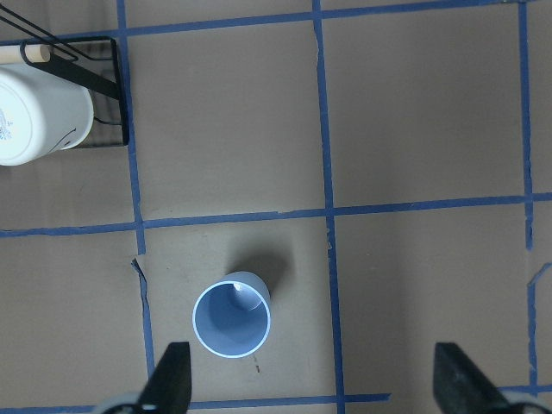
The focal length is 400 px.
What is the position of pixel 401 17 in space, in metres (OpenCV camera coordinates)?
(0.148, -0.229, 0.479)

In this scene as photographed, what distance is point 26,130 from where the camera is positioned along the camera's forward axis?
34.6 cm

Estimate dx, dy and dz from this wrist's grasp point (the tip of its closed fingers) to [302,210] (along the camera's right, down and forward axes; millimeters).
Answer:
(17, -55, 336)

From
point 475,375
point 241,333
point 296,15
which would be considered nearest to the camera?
point 475,375

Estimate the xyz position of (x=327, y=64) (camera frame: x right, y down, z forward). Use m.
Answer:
(0.059, -0.175, 0.486)

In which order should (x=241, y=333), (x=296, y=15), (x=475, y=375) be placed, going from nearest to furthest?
(x=475, y=375)
(x=241, y=333)
(x=296, y=15)

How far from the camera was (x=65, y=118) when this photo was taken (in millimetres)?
379

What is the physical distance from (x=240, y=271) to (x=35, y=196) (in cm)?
27.8

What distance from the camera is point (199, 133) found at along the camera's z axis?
19.54 inches

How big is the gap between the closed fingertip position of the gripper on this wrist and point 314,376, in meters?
0.382

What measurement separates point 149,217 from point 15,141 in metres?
0.183

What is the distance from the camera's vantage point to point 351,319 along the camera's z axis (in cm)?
50.2

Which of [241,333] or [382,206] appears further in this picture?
[382,206]

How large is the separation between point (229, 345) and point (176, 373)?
0.311 m

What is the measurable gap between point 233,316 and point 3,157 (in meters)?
0.292

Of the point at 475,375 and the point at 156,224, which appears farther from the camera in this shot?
the point at 156,224

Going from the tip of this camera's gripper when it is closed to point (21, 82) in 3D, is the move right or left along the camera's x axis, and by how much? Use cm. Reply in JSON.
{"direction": "left", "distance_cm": 22.8}

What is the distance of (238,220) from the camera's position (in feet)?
1.642

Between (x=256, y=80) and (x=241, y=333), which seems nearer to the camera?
(x=241, y=333)

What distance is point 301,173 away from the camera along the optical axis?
49.4cm

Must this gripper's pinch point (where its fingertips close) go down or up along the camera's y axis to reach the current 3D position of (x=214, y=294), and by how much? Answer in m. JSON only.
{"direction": "down", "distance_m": 0.043}

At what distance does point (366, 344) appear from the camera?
0.502 m

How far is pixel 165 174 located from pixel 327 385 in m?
0.336

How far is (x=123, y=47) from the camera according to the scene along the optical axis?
1.619 ft

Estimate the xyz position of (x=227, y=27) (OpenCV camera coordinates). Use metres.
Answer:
(-0.062, -0.221, 0.488)

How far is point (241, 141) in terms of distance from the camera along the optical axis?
0.495 meters

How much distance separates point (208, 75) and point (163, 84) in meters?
0.057
